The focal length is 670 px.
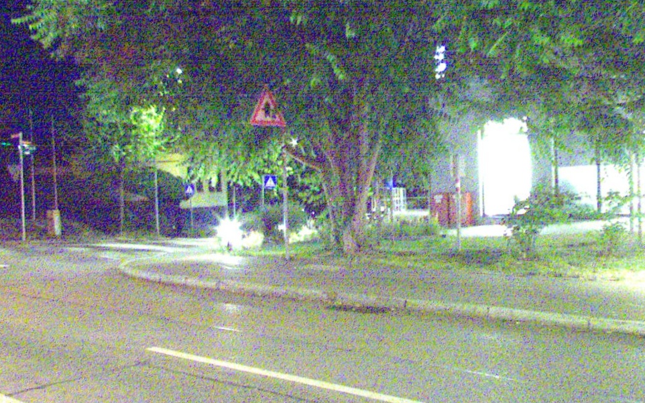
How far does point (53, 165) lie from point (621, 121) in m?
34.3

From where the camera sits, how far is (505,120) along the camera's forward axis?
42.7ft

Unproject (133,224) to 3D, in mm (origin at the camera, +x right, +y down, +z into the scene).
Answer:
(-10893, 1265, 38043)

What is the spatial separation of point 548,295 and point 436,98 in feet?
13.2

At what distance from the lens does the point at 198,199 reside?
4504 centimetres

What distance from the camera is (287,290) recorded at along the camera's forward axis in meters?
9.57

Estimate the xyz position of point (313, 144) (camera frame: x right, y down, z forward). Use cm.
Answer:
(-19, -115, 1384)

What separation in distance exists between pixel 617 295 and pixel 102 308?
648cm

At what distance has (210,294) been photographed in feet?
33.2

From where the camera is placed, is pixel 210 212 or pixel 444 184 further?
pixel 210 212

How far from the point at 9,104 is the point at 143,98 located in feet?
69.9

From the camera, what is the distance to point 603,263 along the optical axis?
1080 cm

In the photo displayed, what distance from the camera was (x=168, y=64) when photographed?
46.4ft

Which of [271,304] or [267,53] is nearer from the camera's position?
[271,304]

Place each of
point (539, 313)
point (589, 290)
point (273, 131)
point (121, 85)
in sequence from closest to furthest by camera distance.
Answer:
1. point (539, 313)
2. point (589, 290)
3. point (121, 85)
4. point (273, 131)

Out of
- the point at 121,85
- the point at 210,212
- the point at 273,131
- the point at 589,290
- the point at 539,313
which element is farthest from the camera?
the point at 210,212

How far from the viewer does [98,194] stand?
38264 millimetres

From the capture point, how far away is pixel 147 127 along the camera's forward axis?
107 feet

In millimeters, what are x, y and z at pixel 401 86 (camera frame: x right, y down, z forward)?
(1186, -1680, 10062)

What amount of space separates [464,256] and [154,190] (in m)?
29.4

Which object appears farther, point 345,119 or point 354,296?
point 345,119

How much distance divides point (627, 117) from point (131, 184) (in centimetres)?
2607

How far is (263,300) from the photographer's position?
9.50 metres
